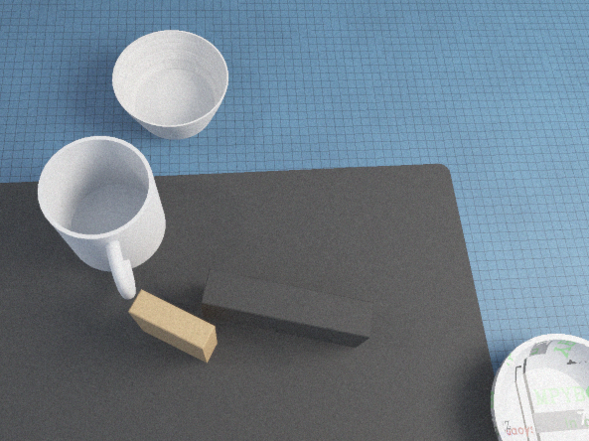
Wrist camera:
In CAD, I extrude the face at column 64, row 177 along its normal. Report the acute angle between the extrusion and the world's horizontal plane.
0 deg
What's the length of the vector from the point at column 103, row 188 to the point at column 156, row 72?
5.0 inches
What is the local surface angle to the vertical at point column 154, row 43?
14 deg
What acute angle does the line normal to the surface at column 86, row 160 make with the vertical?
90 deg
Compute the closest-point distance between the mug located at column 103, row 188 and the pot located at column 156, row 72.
1.5 inches
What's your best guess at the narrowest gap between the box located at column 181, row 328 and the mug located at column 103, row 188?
0.4 inches
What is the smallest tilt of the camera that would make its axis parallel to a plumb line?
21 deg
